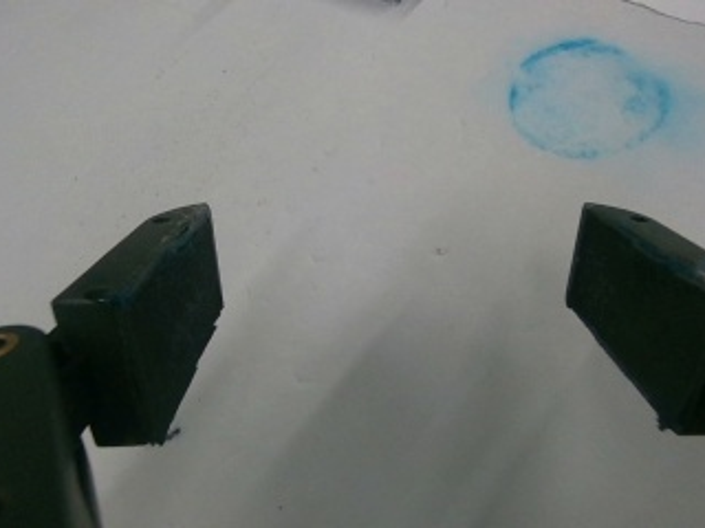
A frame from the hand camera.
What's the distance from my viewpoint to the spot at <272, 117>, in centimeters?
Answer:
17.6 centimeters
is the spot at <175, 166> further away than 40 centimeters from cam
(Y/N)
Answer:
N
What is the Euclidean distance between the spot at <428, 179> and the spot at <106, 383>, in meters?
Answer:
0.104 meters
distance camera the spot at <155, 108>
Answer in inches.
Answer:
7.7 inches
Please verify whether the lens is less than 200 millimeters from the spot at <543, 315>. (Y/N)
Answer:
Y
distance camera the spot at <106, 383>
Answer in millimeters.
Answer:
73 millimeters
